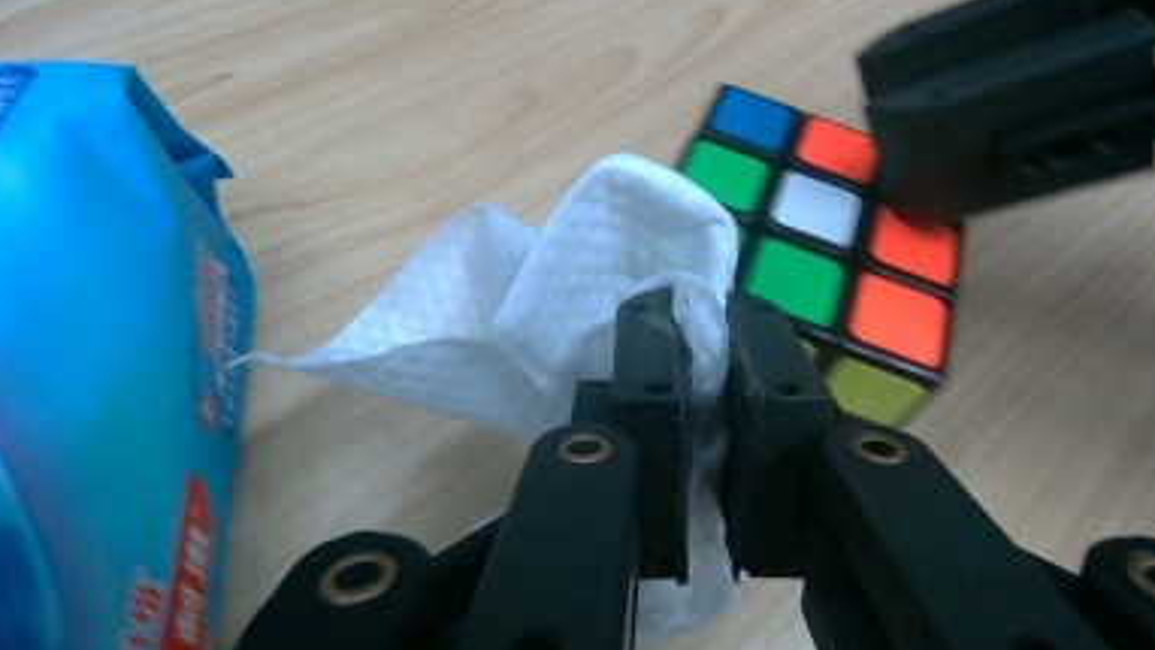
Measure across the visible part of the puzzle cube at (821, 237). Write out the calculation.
Actual span ≈ 6.5 cm
Endpoints: (706, 118), (944, 363)
Apparent span = √((944 − 706)² + (363 − 118)²) = 342 px
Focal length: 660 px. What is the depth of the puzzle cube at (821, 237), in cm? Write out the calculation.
Depth = focal length × actual span / apparent span = 660 × 6.5 / 342 = 12.5 cm
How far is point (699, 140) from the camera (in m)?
0.13
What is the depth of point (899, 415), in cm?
10.8
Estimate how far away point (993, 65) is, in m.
0.11
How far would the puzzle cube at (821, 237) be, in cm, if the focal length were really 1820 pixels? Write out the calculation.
Depth = focal length × actual span / apparent span = 1820 × 6.5 / 342 = 34.6 cm
